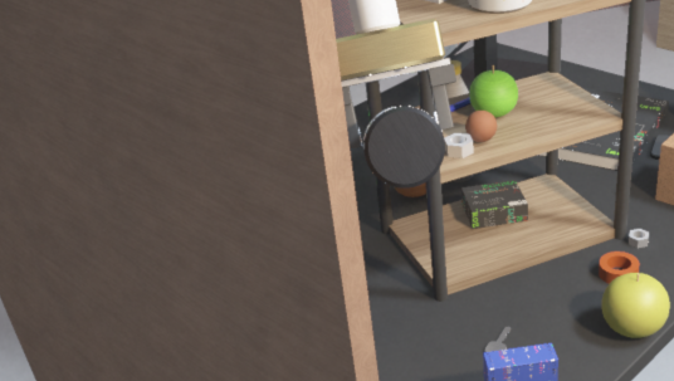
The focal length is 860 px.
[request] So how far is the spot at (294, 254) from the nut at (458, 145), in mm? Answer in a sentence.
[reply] The direct distance between the spot at (294, 254) and the nut at (458, 145) works out to 510 millimetres.
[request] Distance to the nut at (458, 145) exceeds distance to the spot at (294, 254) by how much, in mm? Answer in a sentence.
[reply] The nut at (458, 145) is farther from the camera than the spot at (294, 254) by 468 millimetres.
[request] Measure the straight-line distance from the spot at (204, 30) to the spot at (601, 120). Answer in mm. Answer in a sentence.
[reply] The Euclidean distance from the spot at (204, 30) to the spot at (601, 120) measures 699 millimetres.
